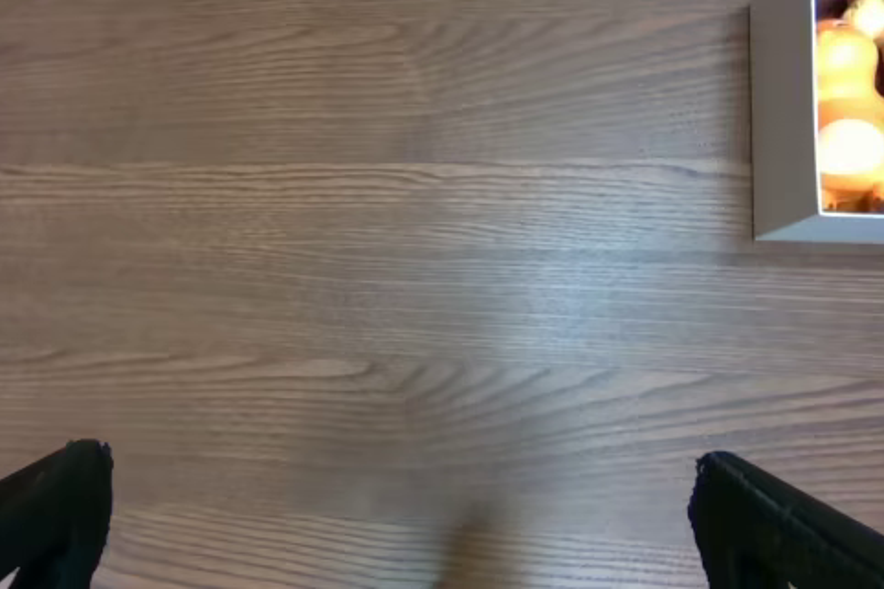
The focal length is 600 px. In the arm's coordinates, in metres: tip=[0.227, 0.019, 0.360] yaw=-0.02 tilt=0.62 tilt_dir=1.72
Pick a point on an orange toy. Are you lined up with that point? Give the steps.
Orange toy: at (862, 142)
Going straight down, the gripper lands at: (461, 377)
Offset right in the picture ≈ 0.259 m
Offset up in the picture ≈ 0.153 m
Picture right, in the arm's axes = (cos(yaw), sin(yaw)) = (cos(-0.02), sin(-0.02)) = (1.000, -0.020)
Picture up, in the arm's axes = (-sin(yaw), cos(yaw)) = (0.020, 1.000)
Move = offset right · picture right + offset up · picture up = 0.259 · (1.000, -0.020) + 0.153 · (0.020, 1.000) = (0.262, 0.148) m
Target = tip + move = (0.227, 0.019) + (0.262, 0.148) = (0.489, 0.167) m
Distance to move = √(0.262² + 0.148²) = 0.301 m
Lined up (within 0.02 m)? 0.301 ≥ 0.02, so no
